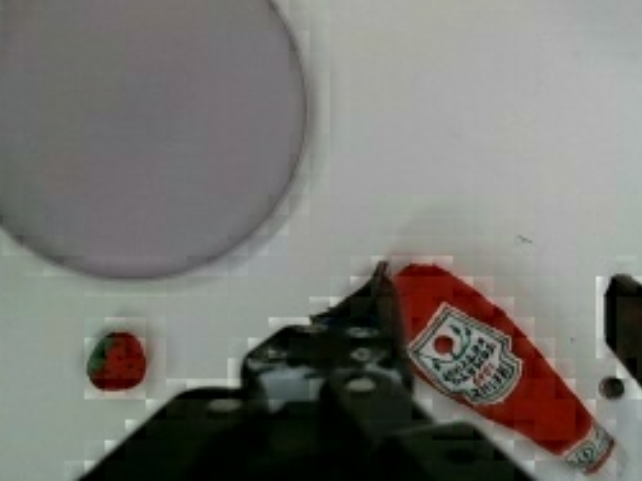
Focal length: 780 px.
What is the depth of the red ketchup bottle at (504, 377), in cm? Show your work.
Physical size ≈ 5.6 cm
Edges: (479, 411), (530, 344)
Size in the image = √((530 - 479)² + (411 - 344)²) = 84 px
Depth = focal length · physical size / size in the image = 780 · 5.6 / 84 = 52.0 cm
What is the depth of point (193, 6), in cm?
50.9
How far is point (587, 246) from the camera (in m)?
0.549
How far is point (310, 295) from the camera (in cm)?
54.7
